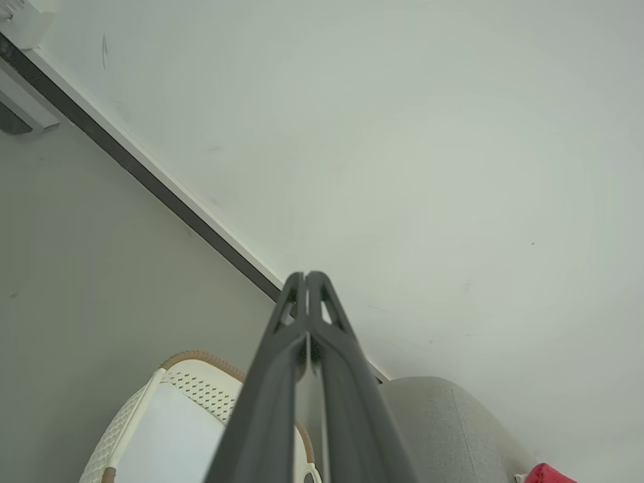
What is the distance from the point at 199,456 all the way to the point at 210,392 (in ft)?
0.295

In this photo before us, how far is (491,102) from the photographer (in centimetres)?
60.7

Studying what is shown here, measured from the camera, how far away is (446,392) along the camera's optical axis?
2.117 ft

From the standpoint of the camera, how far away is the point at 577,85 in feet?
1.913

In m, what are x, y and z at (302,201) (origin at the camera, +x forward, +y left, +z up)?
(0.729, 0.042, 0.088)

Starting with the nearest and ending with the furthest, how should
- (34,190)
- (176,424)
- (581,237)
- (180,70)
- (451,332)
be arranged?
(176,424), (34,190), (180,70), (581,237), (451,332)

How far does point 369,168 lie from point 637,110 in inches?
18.70

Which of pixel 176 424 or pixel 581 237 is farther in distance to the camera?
pixel 581 237

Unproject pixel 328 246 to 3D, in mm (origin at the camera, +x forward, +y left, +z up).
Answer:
(785, -15, -13)

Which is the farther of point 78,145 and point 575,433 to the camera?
point 575,433

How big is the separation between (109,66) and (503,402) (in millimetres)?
1370

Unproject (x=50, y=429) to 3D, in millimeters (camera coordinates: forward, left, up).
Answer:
(367, 342, -238)

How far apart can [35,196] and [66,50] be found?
304 millimetres

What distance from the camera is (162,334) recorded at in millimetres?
566

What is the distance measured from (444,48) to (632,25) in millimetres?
292

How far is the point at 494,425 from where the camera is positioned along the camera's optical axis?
25.19 inches

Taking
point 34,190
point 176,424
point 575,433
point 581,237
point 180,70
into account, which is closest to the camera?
point 176,424

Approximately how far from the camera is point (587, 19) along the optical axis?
533mm

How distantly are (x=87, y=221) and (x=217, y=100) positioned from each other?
33.4cm

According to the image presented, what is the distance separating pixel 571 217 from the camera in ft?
2.315

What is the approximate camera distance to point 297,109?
63.2cm

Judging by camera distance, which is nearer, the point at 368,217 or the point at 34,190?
the point at 34,190

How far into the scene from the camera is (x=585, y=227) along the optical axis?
2.349ft
